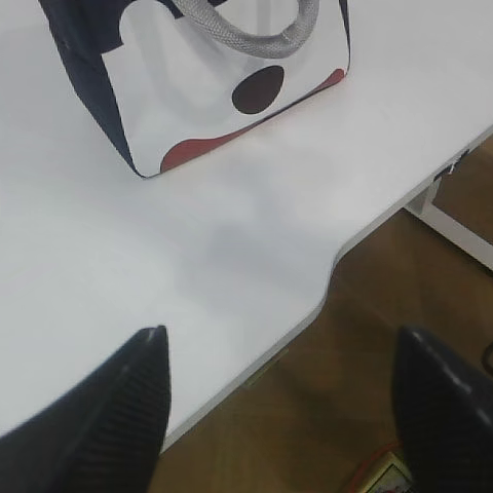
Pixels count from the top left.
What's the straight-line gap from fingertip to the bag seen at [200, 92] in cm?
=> 29.7 centimeters
